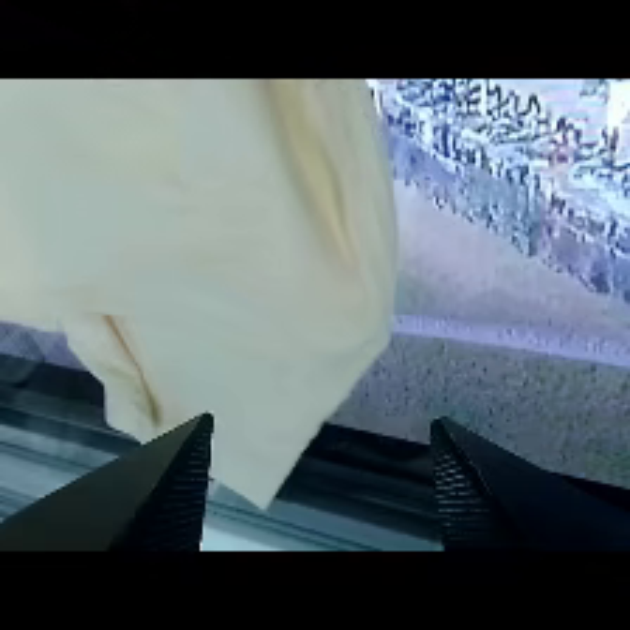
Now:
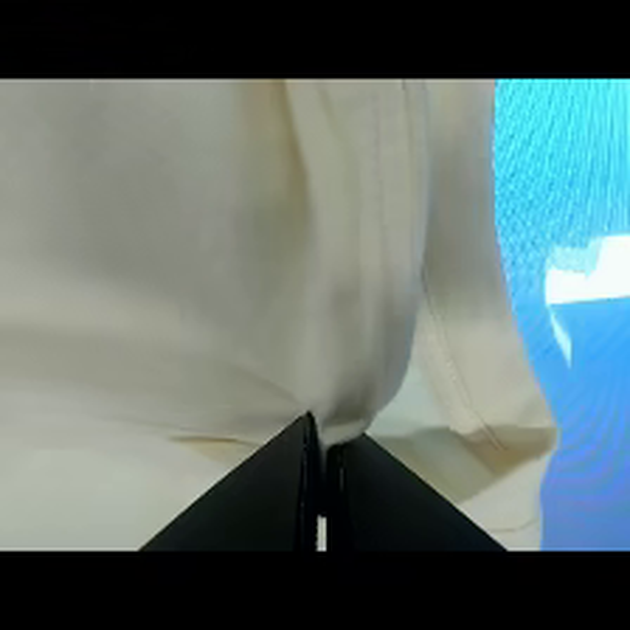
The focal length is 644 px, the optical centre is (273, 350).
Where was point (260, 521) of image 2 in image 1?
on the gripper
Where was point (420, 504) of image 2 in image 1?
on the gripper
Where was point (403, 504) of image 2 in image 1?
on the gripper
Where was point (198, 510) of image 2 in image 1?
on the gripper
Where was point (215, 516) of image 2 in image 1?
on the gripper
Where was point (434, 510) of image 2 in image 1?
on the gripper
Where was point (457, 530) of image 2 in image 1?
on the gripper
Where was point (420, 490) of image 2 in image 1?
on the gripper
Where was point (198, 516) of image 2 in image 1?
on the gripper
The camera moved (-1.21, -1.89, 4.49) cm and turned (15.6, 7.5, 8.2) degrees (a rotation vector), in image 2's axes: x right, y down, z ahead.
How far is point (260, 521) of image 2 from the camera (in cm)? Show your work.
Same point in image 1: it moves with the camera, so can't triangulate
Depth by eye ≈ 10.9 cm
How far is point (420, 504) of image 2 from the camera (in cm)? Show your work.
Same point in image 1: it moves with the camera, so can't triangulate
Depth by eye ≈ 11.9 cm
